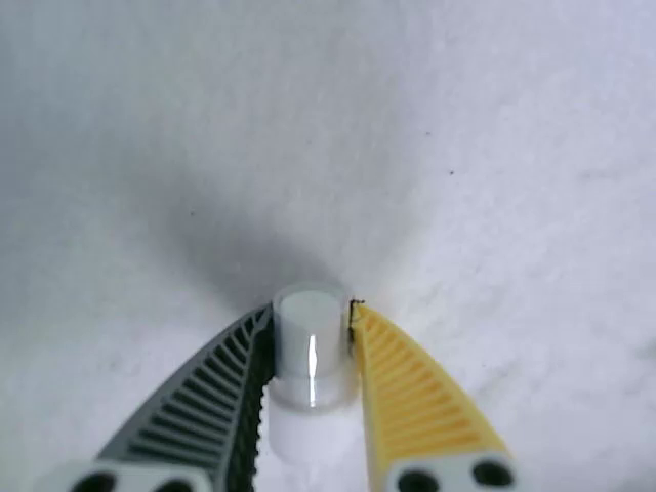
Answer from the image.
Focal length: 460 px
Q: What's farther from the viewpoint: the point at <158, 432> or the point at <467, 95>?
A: point at <467, 95>
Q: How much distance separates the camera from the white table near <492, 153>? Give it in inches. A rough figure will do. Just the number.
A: 5
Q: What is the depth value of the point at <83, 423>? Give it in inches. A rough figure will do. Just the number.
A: 5
